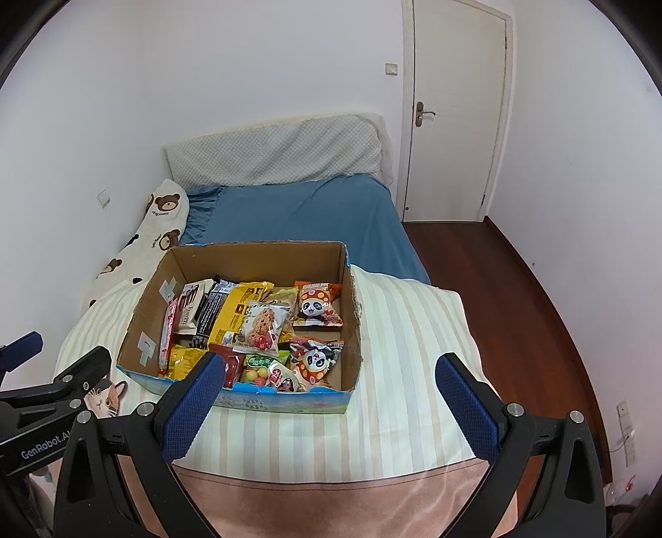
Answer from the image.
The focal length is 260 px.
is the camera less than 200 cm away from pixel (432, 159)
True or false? true
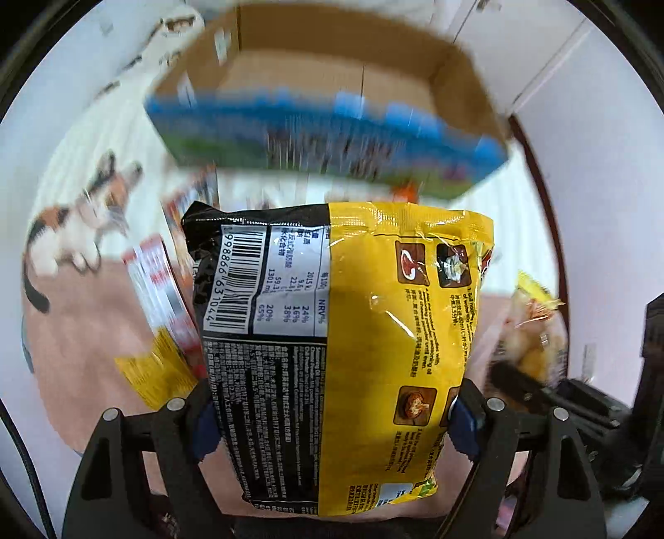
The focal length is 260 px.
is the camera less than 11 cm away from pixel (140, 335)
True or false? false
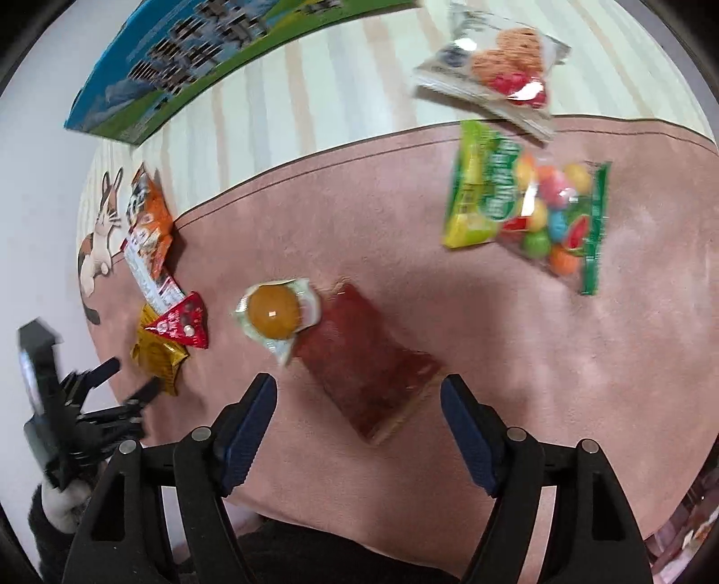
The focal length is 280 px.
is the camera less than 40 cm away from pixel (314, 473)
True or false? true
